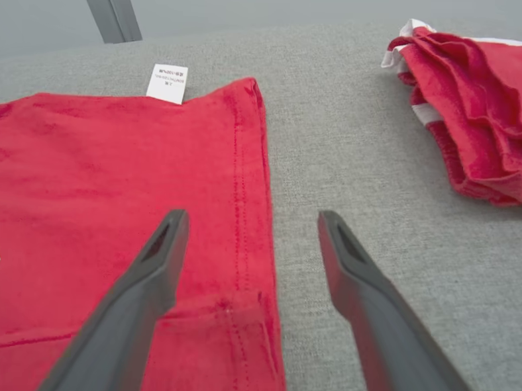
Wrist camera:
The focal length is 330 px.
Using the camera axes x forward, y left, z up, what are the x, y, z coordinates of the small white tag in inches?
9.5, 2.2, 3.0
